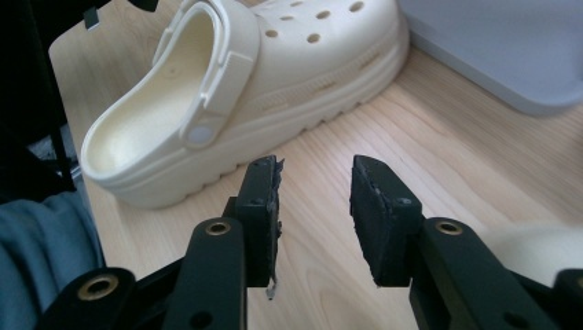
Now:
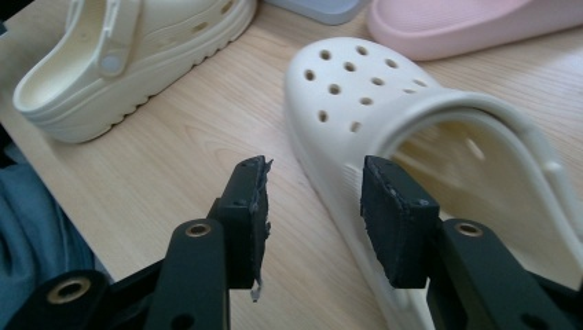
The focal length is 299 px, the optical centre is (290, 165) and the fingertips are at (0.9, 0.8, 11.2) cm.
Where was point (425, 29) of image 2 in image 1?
out of view
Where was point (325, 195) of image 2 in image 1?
out of view
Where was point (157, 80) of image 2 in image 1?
[252, 148]
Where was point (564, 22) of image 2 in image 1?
out of view
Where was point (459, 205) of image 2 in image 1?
out of view
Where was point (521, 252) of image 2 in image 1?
out of view
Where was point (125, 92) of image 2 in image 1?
[210, 162]
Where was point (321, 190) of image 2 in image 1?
out of view
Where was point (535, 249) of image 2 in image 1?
out of view
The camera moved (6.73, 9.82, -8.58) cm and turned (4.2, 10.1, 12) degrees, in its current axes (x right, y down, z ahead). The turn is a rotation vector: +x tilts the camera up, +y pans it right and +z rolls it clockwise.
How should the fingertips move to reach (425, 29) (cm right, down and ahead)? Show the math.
Match in image 1: out of view, so can't triangulate
Estimated depth ≈ 23.7 cm
Right of the camera ≈ 10.8 cm
Down from the camera ≈ -10.9 cm
Offset = (right, down, depth) - fingertips = (10.8, -10.9, 23.7) - (0.9, 0.8, 11.2) = (9.9, -11.7, 12.5) cm
Between the fingers? no
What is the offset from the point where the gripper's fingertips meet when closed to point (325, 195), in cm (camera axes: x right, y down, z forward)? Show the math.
Match in image 1: out of view, so can't triangulate
Estimated depth ≈ 20.6 cm
Right of the camera = (x - centre x) * depth / focal length = (325 - 290) * 20.6 / 299 = 2.4 cm
Down from the camera = (y - centre y) * depth / focal length = (195 - 165) * 20.6 / 299 = 2.1 cm
Offset = (right, down, depth) - fingertips = (2.4, 2.1, 20.6) - (0.9, 0.8, 11.2) = (1.5, 1.3, 9.4) cm
Between the fingers? no
